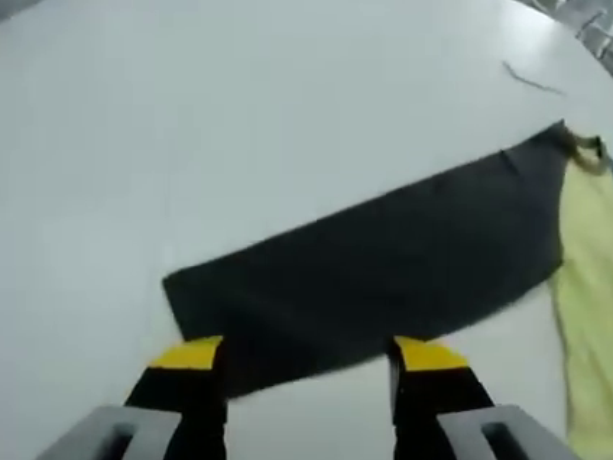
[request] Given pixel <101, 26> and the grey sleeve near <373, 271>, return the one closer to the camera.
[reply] The grey sleeve near <373, 271>
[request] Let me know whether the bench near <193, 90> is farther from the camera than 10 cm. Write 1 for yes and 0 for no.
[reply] 1
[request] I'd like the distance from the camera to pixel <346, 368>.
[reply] 17.0 cm
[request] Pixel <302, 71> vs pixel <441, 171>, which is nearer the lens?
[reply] Pixel <441, 171>
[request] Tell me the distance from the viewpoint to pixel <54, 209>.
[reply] 19.8 cm
